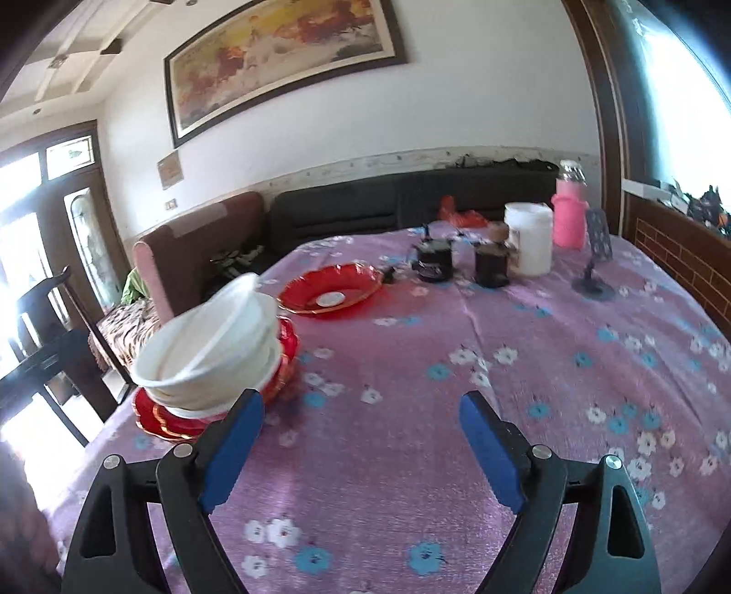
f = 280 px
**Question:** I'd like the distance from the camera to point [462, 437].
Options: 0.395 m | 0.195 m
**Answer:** 0.195 m

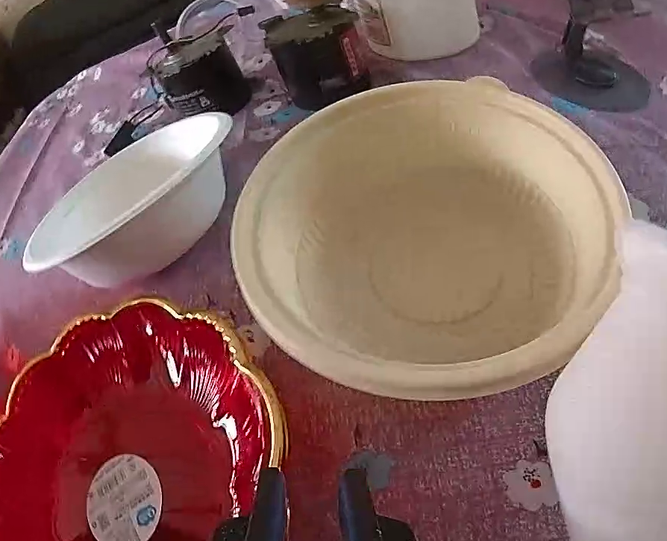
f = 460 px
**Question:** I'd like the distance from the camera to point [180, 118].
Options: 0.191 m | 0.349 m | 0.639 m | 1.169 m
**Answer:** 0.349 m

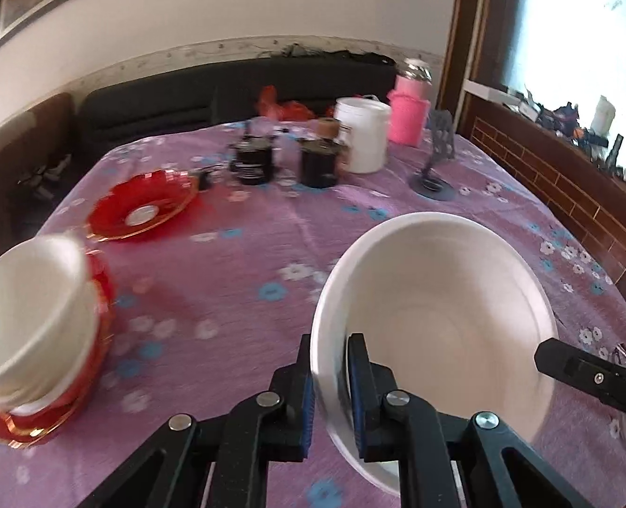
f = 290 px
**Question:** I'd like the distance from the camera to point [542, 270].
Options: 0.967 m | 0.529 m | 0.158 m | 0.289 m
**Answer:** 0.289 m

